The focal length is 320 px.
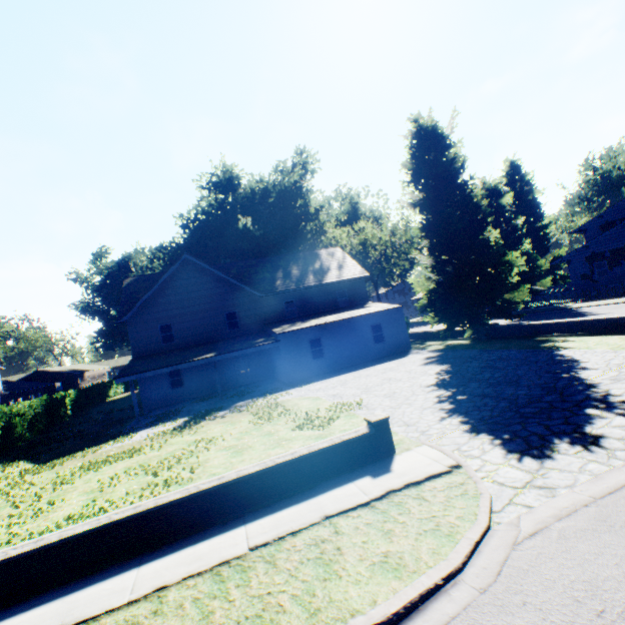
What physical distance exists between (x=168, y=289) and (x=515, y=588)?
2591 centimetres

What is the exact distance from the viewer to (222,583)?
15.0ft

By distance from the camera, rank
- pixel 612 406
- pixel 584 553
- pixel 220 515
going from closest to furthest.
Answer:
1. pixel 584 553
2. pixel 220 515
3. pixel 612 406

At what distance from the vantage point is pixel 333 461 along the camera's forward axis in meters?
7.07

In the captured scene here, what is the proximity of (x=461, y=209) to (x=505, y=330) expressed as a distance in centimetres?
818

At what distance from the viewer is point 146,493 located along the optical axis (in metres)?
8.60

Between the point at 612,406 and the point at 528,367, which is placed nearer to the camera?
the point at 612,406

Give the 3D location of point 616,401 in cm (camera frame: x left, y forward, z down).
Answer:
(-729, 770, 212)

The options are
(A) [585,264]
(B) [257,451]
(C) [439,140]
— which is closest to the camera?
(B) [257,451]

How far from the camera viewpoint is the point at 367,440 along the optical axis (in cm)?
735

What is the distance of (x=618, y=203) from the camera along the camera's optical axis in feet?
121

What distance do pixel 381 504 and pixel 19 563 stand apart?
615 centimetres

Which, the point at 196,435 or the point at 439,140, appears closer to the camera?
the point at 196,435

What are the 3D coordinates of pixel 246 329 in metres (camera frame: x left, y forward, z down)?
(5.45, 26.56, 1.37)

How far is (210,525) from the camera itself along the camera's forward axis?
20.2 feet

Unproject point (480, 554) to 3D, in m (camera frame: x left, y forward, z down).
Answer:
(-2.18, 4.19, 3.15)

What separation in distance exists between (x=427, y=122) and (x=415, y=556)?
24411 mm

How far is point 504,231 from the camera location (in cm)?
3501

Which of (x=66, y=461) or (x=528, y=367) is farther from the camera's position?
(x=66, y=461)

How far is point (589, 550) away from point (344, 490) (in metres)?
3.73

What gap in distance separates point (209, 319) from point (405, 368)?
15.8 metres

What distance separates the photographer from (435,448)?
287 inches

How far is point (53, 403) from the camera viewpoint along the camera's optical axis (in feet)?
84.1
